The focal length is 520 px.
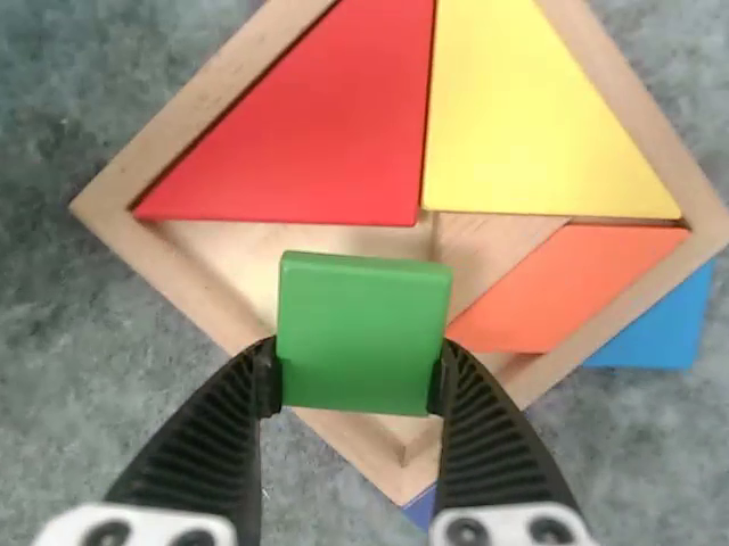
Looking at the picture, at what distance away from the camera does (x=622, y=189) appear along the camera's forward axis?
0.130 meters

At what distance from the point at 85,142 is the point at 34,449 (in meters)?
0.088

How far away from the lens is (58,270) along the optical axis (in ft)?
0.443

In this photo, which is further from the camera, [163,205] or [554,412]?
[554,412]

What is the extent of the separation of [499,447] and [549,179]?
0.229 ft

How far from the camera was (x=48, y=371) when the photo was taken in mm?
141

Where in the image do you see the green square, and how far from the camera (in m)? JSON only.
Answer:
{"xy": [362, 324], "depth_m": 0.111}

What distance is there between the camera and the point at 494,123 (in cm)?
12.5

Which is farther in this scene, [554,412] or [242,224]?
[554,412]

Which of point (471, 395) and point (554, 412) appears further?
point (554, 412)

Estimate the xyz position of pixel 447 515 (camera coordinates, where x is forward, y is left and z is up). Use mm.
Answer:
(75, -13, -36)

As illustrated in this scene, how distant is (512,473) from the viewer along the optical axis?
0.084 meters

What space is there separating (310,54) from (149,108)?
1.69 inches

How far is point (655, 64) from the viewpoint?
0.132 m

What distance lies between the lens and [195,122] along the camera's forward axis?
121 millimetres

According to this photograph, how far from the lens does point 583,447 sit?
161 millimetres

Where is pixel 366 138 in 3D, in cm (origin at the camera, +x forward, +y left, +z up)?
(12.3, -0.2, 3.1)

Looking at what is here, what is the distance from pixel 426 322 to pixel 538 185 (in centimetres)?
4.7
